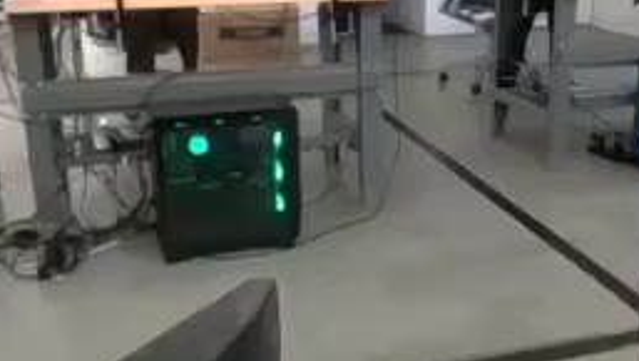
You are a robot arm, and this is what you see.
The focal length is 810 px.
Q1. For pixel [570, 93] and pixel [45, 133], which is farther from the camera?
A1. pixel [570, 93]

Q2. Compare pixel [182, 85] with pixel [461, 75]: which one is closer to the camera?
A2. pixel [182, 85]

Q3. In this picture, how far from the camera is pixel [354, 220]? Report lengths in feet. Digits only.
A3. 9.7

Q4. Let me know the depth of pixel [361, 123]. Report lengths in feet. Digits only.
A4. 9.5

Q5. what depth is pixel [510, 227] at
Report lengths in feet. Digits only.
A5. 9.3

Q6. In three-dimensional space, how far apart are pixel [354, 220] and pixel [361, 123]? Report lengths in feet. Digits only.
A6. 1.2

